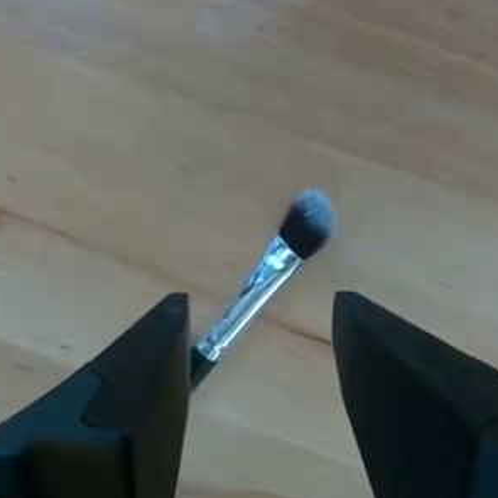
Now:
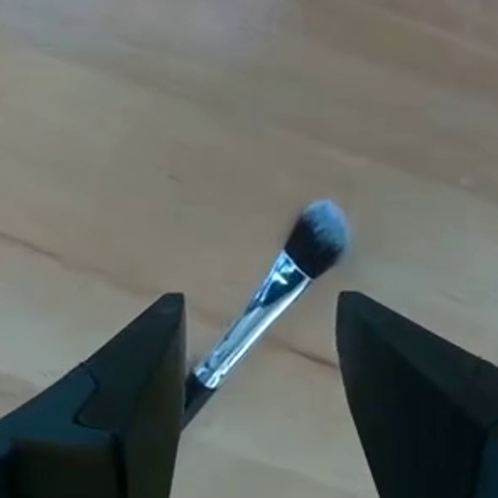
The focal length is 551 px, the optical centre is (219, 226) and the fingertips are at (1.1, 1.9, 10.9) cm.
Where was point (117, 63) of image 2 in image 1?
[131, 66]
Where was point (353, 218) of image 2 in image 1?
[340, 206]
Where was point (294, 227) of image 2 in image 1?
[288, 213]
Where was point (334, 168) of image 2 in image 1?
[322, 162]
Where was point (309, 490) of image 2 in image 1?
[305, 460]
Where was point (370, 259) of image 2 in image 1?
[356, 243]
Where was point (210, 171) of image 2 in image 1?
[211, 162]
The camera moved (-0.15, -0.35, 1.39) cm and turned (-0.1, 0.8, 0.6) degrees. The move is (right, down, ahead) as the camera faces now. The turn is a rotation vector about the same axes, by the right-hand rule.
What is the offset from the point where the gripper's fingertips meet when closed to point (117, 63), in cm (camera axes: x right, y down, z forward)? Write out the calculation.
Same point in image 1: (131, 66)
Lens distortion: small
Without the rotation = (131, 66) rotated by (0.1, -0.8, -0.6) degrees = (121, 66)
Disparity in x = 121 − 117 = 4 px, too small to triangulate
Depth ≈ 10.8 cm
Right of the camera = (x − centre x) × depth / focal length = (117 − 219) × 10.8 / 551 = -2.0 cm
Down from the camera = (y − centre y) × depth / focal length = (63 − 226) × 10.8 / 551 = -3.2 cm
From the fingertips = (right, down, depth) − fingertips = (-2.0, -3.2, 10.8) − (1.1, 1.9, 10.9) = (-3.1, -5.1, -0.1) cm
Would closing now pinch that exact spot? no
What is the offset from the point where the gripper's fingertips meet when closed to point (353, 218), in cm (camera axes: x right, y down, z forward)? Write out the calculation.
Same point in image 1: (340, 206)
Lens distortion: small
Without the rotation = (340, 206) rotated by (0.1, -0.8, -0.6) degrees = (332, 204)
Disparity in x = 332 − 353 = -21 px
Pixels from centre = 332 − 219 = 113 px
Depth = (focal length × move right − pixels from centre × move ahead) / disparity = (551 × (-0.15) − 113 × 1.39) / (-21) = (-82.65 − 157.07) / (-21) = -239.72 / (-21) = 11.4 cm
Right of the camera = (x − centre x) × depth / focal length = (353 − 219) × 11.4 / 551 = 2.8 cm
Down from the camera = (y − centre y) × depth / focal length = (218 − 226) × 11.4 / 551 = -0.2 cm
From the fingertips = (right, down, depth) − fingertips = (2.8, -0.2, 11.4) − (1.1, 1.9, 10.9) = (1.7, -2.1, 0.5) cm
Would closing now pinch that exact spot? maybe
